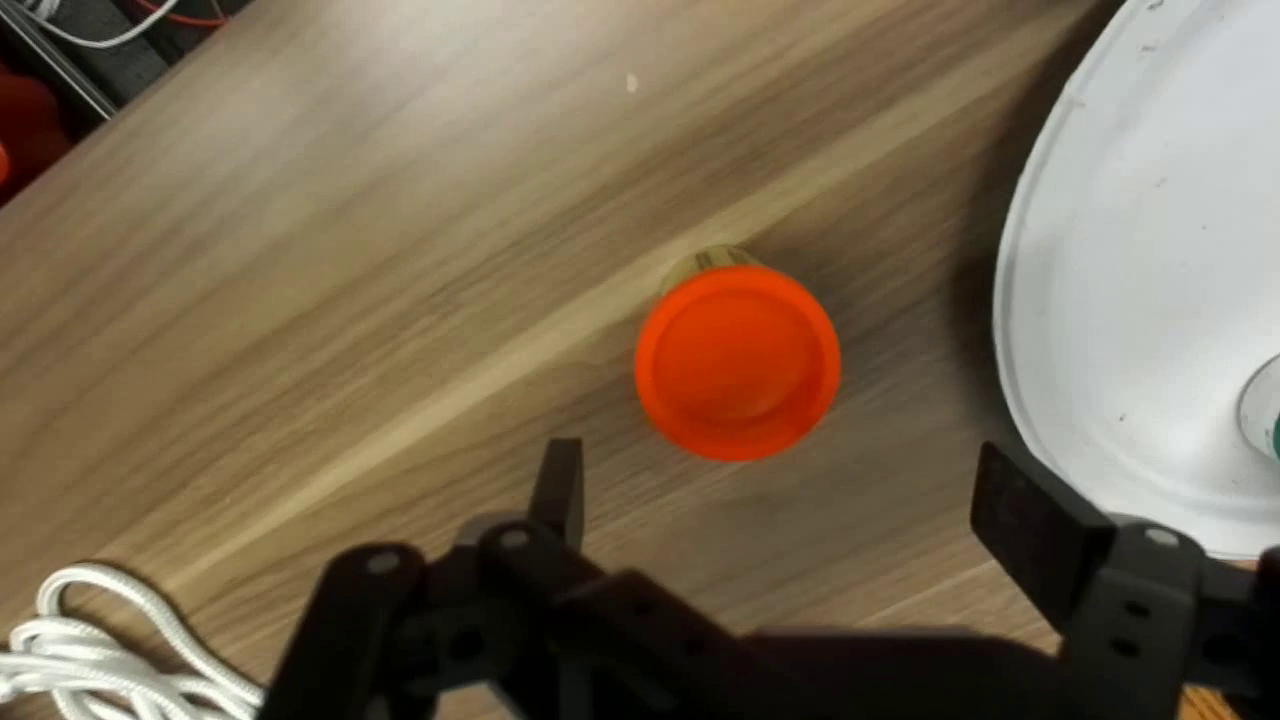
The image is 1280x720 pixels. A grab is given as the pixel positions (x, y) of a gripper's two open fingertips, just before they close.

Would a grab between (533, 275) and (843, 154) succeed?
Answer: No

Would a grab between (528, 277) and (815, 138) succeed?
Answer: No

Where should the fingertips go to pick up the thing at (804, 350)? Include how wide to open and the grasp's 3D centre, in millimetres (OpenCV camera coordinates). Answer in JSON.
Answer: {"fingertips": [[604, 361], [855, 295]], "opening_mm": 73, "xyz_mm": [24, -10, 209]}

